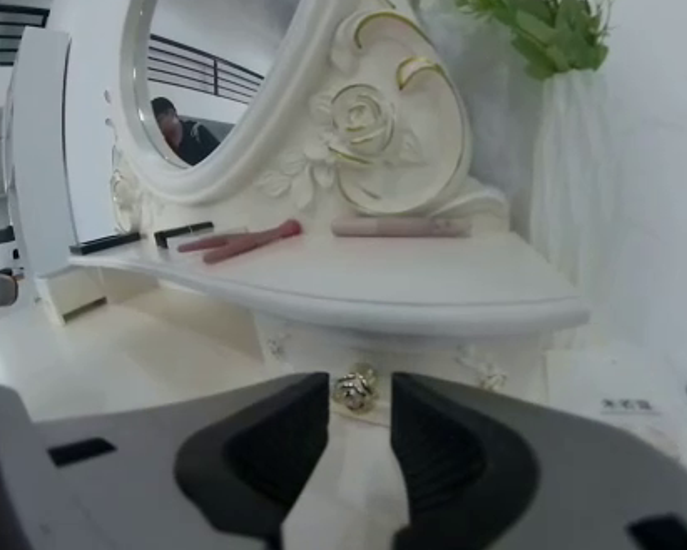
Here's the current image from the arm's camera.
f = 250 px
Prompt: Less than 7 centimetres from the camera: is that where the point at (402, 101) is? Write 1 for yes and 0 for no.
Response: 0

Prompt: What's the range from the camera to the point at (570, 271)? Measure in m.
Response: Somewhere near 0.139 metres.

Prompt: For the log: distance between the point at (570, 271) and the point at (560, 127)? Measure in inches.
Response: That's roughly 3.9 inches.

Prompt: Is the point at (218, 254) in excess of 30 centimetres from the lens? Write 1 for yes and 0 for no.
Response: 0

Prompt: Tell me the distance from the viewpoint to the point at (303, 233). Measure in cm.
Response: I'd say 26.2 centimetres.

